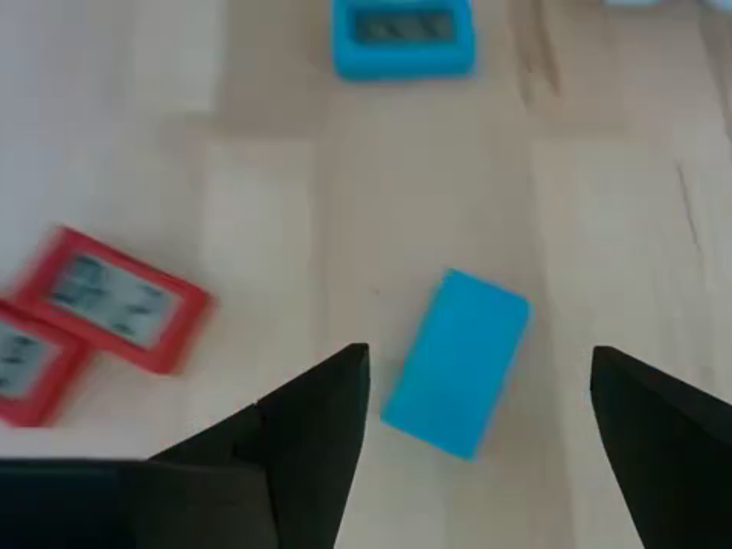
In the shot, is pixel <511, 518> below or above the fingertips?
below
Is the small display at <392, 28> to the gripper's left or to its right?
left
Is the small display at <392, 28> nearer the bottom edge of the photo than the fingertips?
no
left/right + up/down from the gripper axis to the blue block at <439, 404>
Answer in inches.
0.3 left / 1.8 down
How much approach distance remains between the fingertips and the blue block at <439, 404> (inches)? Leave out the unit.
2.1
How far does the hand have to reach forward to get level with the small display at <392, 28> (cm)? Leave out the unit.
15.5
